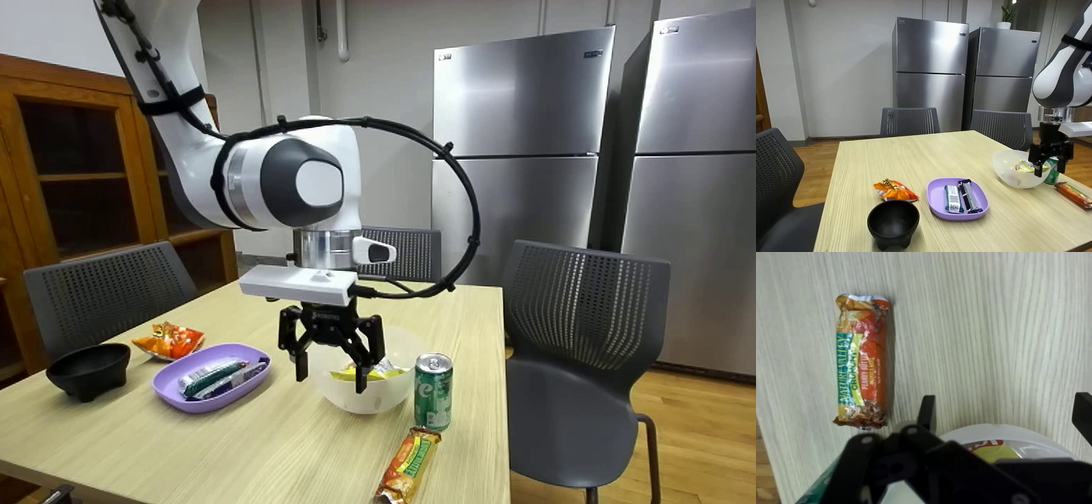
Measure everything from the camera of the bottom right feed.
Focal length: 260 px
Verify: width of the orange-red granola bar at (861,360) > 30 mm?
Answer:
yes
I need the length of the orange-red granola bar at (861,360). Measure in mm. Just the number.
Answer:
121
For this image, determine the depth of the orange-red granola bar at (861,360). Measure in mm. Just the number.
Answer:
226
